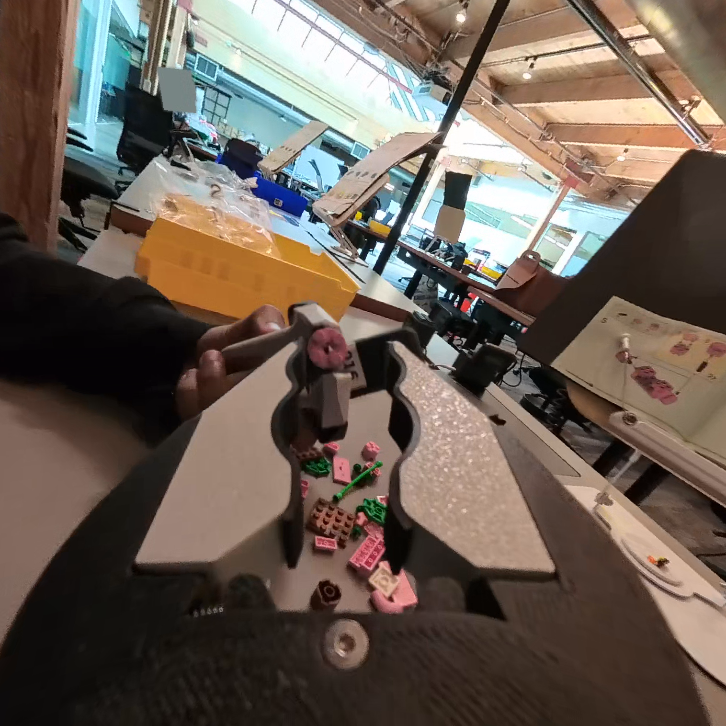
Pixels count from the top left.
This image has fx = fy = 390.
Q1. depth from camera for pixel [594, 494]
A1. Approx. 0.54 m.

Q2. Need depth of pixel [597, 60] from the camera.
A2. Approx. 4.83 m.

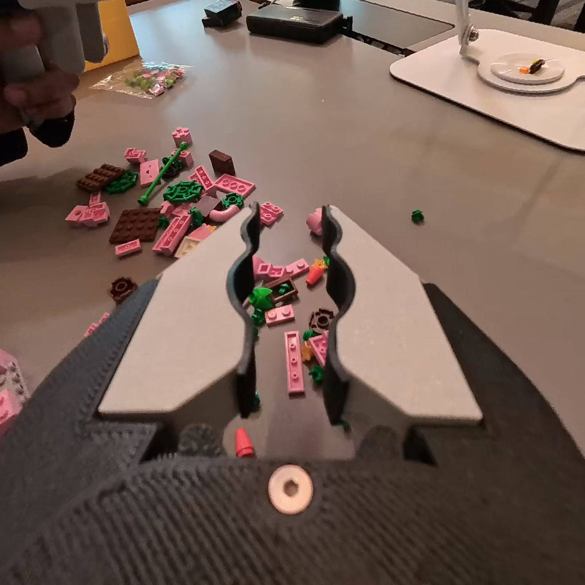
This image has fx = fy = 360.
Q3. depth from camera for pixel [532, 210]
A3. Approx. 0.23 m.

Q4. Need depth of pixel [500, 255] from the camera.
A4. Approx. 0.22 m.

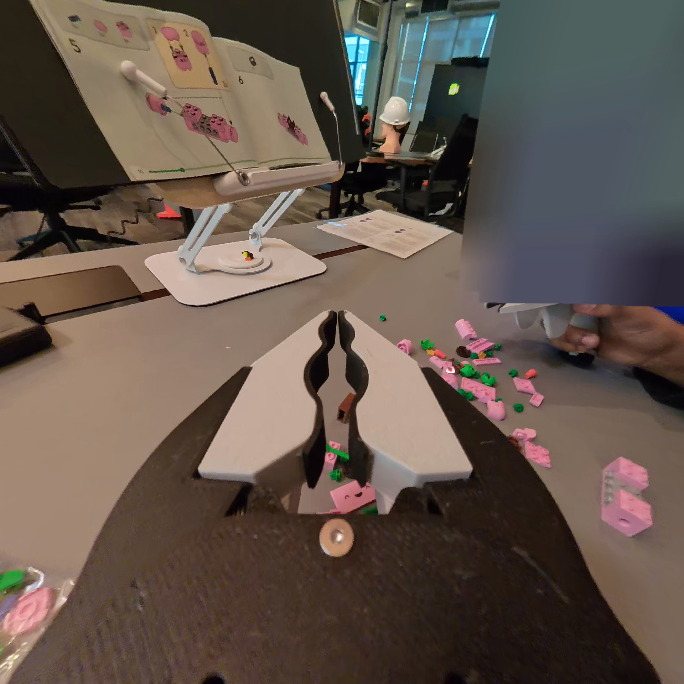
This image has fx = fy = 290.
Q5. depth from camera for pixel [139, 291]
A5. Approx. 0.35 m.

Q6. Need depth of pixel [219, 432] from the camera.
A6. Approx. 0.07 m.

